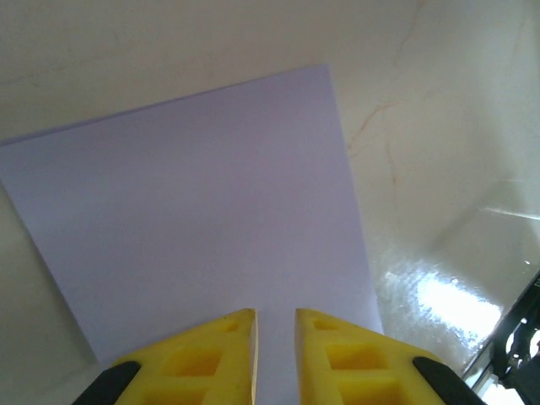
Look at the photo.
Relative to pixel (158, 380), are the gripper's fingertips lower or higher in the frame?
higher
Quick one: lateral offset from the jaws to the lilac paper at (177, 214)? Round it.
3cm to the left
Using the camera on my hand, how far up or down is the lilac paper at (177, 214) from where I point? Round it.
3cm up
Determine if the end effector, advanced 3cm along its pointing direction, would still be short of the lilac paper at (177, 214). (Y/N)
N
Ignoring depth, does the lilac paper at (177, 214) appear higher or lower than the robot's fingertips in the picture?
higher
